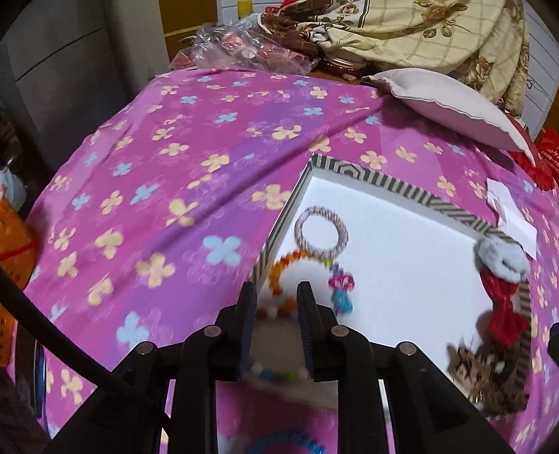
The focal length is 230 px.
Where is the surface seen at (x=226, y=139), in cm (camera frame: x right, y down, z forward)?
(-8.2, -13.6, 32.3)

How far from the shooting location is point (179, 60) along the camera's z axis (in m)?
0.599

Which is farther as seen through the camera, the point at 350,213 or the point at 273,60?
the point at 273,60

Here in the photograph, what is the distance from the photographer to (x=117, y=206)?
250mm

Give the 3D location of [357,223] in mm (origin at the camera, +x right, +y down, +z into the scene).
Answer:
(83, -4, 231)

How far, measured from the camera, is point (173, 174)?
279mm

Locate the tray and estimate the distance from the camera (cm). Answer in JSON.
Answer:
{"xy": [401, 185], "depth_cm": 22.3}

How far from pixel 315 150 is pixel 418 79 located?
10.75 inches

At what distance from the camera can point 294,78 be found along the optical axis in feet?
1.586

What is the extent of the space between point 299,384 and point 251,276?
3.76 inches

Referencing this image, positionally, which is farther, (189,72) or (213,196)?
(189,72)

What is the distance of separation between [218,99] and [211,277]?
1.235ft

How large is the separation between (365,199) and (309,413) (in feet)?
0.750

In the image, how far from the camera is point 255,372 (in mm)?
148

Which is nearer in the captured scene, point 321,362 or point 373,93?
point 321,362

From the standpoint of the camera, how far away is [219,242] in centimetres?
22.0

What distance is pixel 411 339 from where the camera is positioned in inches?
6.39

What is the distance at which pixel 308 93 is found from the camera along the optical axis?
0.421 m
